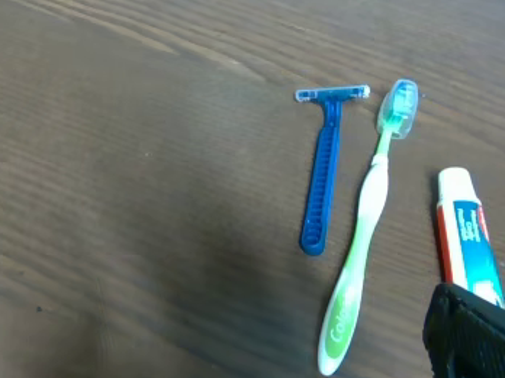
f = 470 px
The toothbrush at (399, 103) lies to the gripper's right.
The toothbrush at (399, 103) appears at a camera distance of 0.285 m.
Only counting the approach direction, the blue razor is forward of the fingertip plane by 0.210 m.
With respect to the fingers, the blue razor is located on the right.
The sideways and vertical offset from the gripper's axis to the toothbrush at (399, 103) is 0.127 m right and 0.030 m down.
